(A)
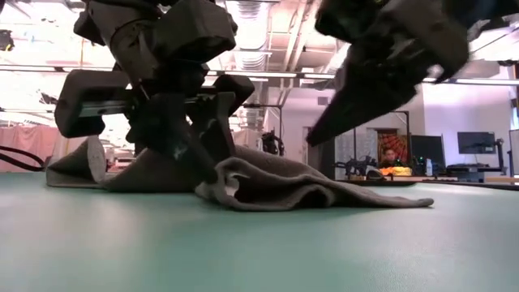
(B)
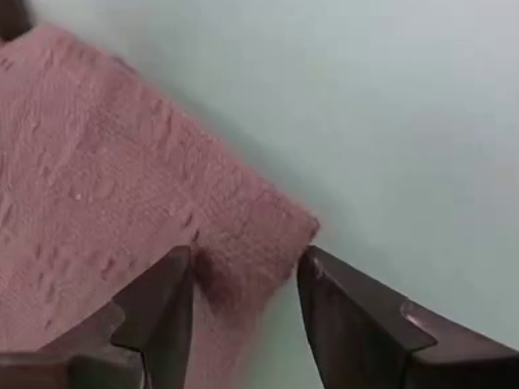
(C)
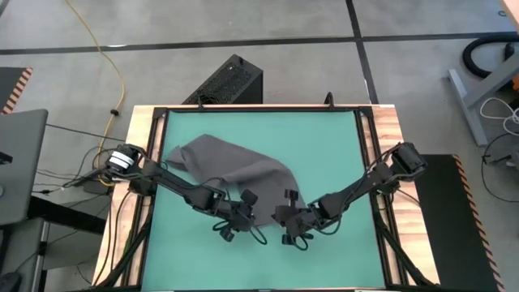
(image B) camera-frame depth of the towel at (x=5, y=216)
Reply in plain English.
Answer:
Seen from the camera, the towel at (x=5, y=216) lies at a depth of 0.12 m.
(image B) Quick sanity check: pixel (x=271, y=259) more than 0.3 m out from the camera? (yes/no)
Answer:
No
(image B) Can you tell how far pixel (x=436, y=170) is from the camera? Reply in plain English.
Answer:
Relative to the camera, pixel (x=436, y=170) sits at a depth of 0.13 m.
